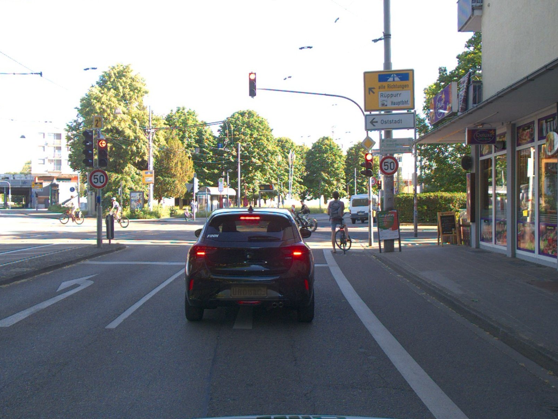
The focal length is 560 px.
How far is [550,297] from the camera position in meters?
8.13

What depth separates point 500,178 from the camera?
15.3 meters

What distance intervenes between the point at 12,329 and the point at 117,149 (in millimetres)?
53436

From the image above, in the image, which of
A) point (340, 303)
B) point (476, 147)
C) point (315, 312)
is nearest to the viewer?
point (315, 312)

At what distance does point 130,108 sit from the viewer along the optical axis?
193 ft

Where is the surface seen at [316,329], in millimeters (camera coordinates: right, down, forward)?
(459, 1414, 7000)

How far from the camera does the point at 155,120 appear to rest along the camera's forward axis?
60.5 meters

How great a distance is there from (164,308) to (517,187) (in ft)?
31.3

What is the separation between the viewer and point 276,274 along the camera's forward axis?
694 cm

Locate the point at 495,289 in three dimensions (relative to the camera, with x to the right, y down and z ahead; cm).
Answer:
(348, 122, 910)

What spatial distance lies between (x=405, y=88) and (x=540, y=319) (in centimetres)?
1163

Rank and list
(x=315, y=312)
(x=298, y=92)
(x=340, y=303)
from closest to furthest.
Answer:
(x=315, y=312) < (x=340, y=303) < (x=298, y=92)

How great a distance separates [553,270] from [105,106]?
168ft

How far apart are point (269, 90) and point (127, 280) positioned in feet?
37.9

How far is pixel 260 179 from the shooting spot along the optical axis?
76091 mm

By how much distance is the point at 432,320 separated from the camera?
24.7ft

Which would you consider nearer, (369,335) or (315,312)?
(369,335)

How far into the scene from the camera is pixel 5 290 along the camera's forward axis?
978 centimetres

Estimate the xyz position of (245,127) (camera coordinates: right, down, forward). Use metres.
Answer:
(-4.41, -10.34, 74.56)

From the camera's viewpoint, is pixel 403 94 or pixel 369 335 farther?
pixel 403 94

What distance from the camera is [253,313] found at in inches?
295

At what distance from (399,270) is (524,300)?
16.0ft

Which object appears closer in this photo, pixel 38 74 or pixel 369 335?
pixel 369 335
